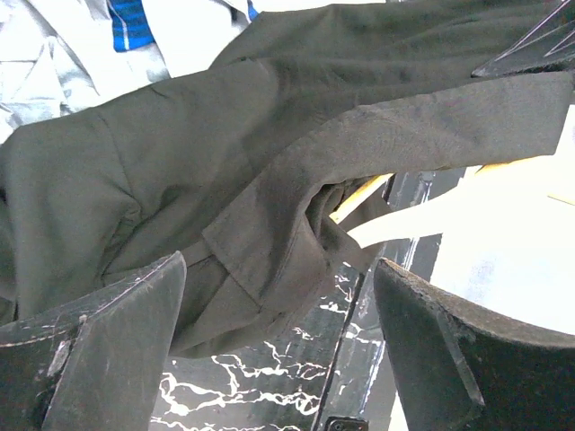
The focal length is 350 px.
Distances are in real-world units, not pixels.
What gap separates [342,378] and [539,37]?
43.9 centimetres

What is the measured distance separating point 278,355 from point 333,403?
12.1 cm

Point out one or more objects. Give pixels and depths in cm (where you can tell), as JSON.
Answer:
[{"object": "hanger", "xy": [360, 197]}, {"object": "shirt", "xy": [225, 162], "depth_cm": 32.7}]

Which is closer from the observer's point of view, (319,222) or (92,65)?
(319,222)

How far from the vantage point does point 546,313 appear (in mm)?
665

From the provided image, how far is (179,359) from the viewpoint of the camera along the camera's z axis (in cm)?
39.7

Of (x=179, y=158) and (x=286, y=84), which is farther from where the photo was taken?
(x=286, y=84)

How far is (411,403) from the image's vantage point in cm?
9.9

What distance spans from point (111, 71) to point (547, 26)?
1.108ft

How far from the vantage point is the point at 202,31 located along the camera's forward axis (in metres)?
0.341

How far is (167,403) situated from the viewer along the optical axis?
0.395m

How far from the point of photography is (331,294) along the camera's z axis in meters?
0.472

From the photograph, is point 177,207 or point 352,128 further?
point 177,207

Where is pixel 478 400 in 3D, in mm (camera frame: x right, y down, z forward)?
(38, 35, 66)

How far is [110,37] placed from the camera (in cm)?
32.6

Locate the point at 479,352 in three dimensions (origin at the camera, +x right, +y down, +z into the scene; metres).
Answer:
(0.037, 0.025, 0.065)

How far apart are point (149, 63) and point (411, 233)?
299 millimetres

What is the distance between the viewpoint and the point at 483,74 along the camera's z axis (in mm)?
225
